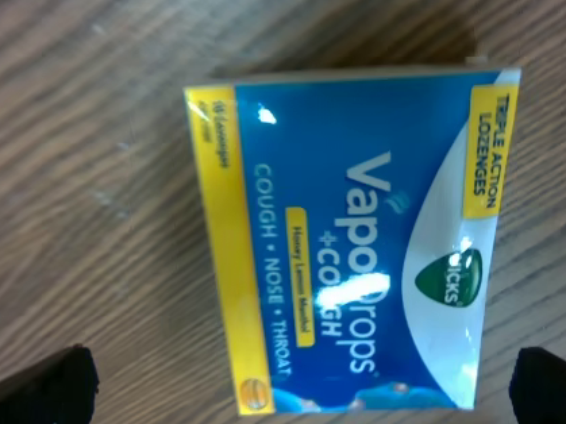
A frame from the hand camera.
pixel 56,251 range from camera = 0.159 meters
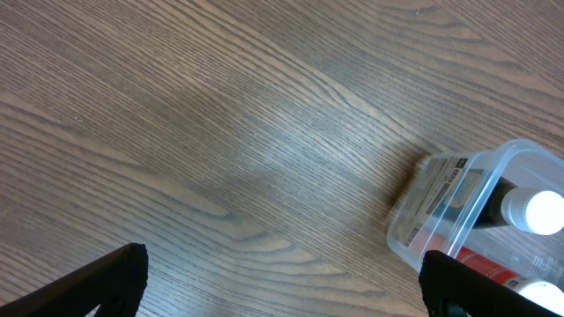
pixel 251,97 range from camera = 0.271 meters
